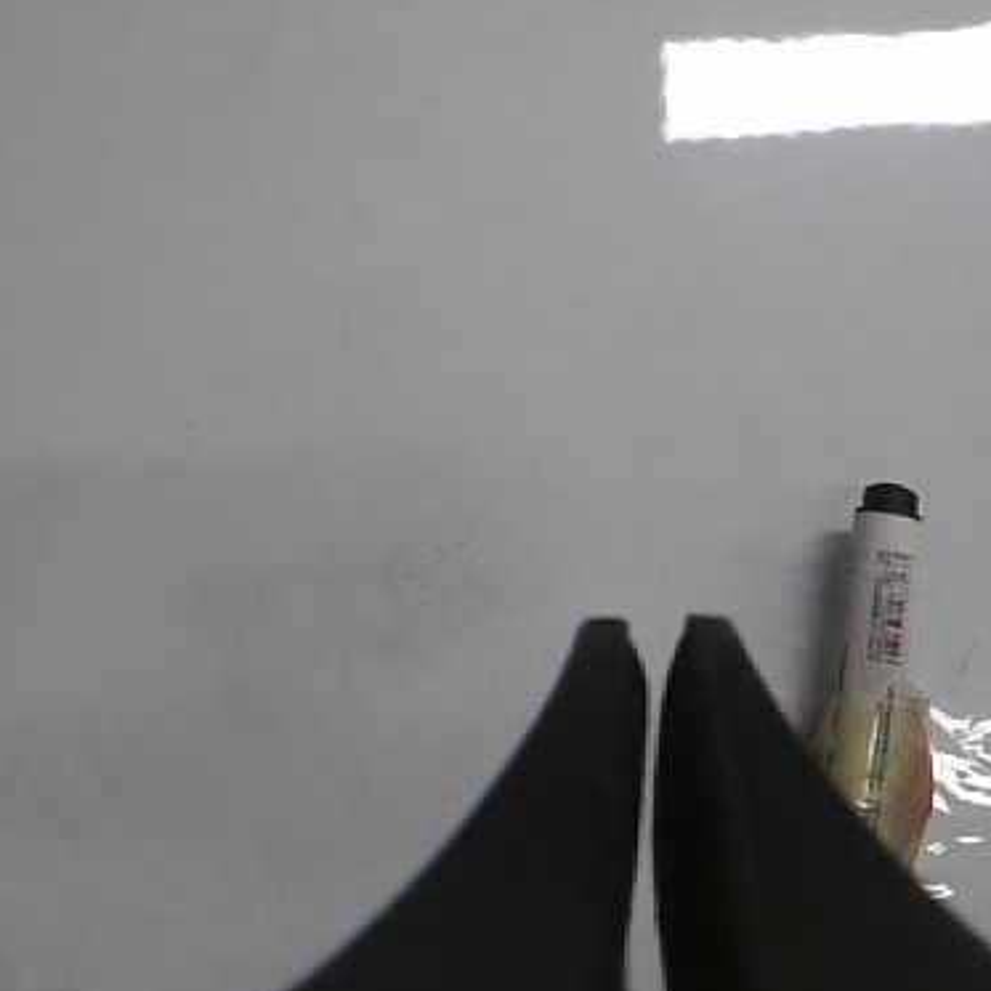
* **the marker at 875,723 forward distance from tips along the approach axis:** 5.8 in
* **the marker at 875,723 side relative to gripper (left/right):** right
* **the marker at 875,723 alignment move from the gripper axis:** 2.0 in right / 4.4 in down
